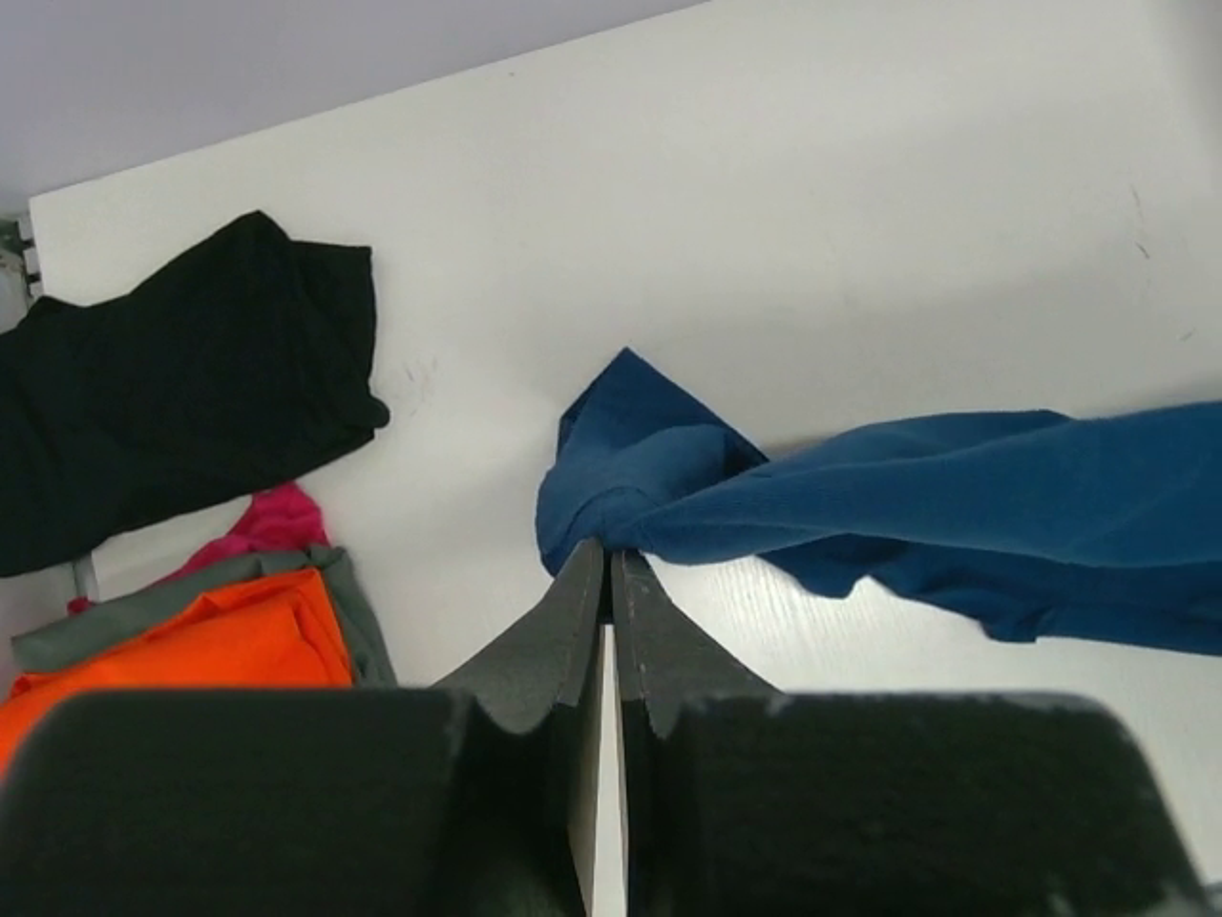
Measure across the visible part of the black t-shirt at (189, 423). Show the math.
Real span ≈ 17.4 cm
Endpoints: (138, 284), (218, 503)
Apparent span = √((218 - 138)² + (503 - 284)²) = 233 px
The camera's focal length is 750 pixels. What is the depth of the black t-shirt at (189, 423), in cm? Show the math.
Distance = focal length × real span / apparent span = 750 × 17.4 / 233 = 56.0 cm
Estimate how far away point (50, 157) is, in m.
0.55
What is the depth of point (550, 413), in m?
0.55
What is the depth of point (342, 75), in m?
0.55
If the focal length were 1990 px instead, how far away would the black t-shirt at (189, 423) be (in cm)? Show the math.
Distance = focal length × real span / apparent span = 1990 × 17.4 / 233 = 148.6 cm
